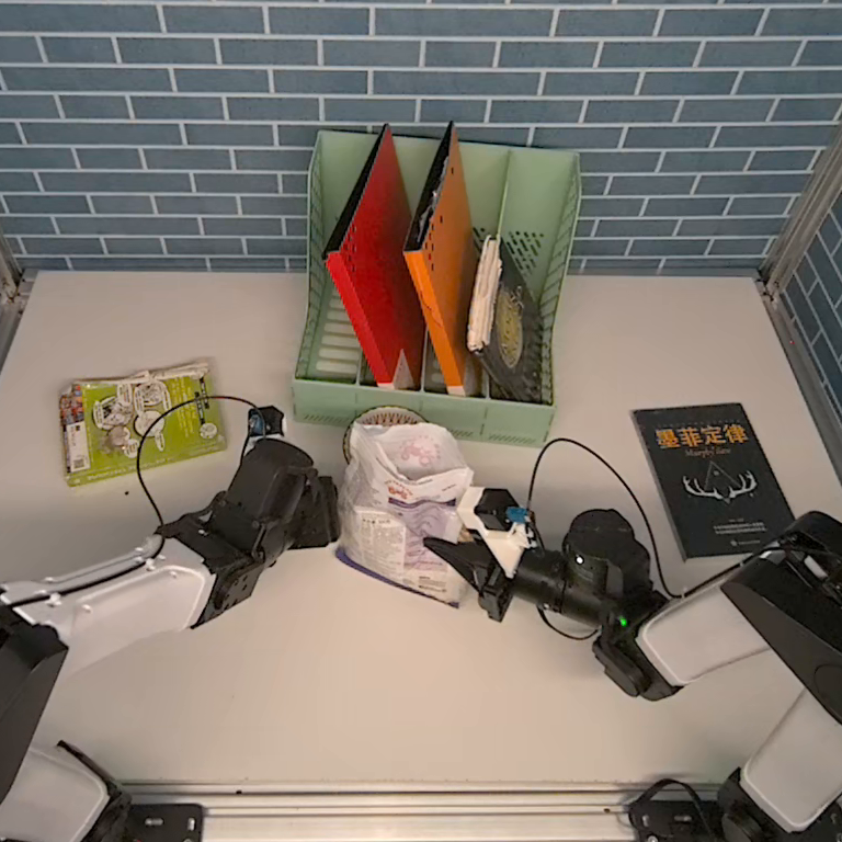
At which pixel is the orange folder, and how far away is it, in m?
(444, 280), 0.925 m
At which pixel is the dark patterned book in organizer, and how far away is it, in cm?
(515, 366), 99.5 cm
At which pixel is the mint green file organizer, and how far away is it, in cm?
(530, 194), 105.0 cm
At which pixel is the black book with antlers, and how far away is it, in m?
(721, 498), 0.985 m
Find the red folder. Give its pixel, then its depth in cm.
(374, 275), 86.4 cm
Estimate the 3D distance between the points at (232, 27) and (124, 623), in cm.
70.1
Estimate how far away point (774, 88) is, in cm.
103.2
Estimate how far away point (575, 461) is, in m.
0.84
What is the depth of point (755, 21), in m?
0.96
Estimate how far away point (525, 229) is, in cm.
109.5
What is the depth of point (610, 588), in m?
0.72
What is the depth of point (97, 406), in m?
1.04
